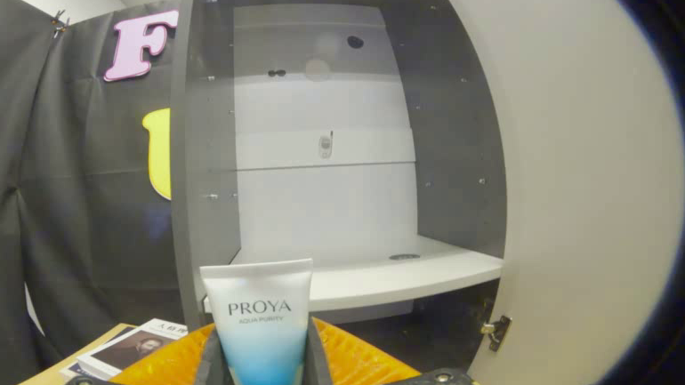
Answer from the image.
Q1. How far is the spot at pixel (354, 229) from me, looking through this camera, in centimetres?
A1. 45.2

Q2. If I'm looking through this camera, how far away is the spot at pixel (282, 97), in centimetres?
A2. 42.3

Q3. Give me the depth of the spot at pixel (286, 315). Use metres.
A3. 0.097

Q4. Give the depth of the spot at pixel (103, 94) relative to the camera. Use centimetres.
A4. 53.6

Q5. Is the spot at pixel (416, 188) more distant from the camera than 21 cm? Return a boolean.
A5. true

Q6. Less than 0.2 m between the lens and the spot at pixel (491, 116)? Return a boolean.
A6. false

